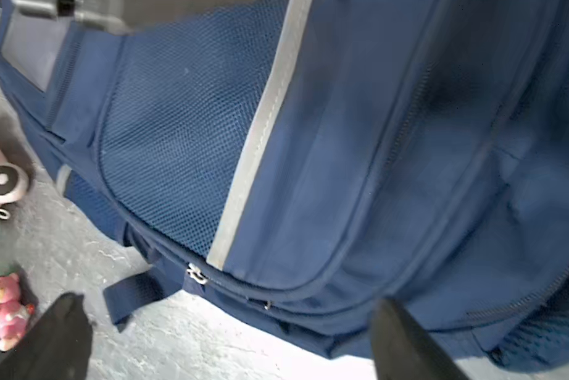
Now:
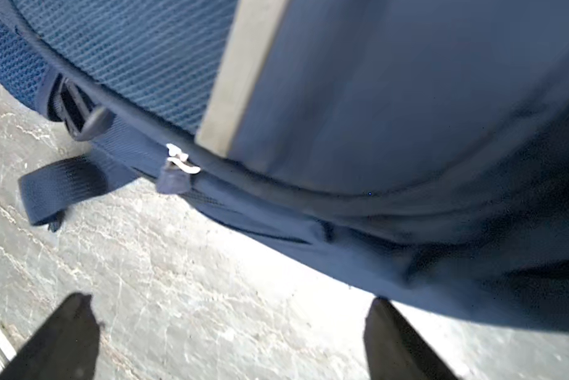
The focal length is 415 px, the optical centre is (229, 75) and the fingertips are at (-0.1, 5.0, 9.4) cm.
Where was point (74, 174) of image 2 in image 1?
[141, 285]
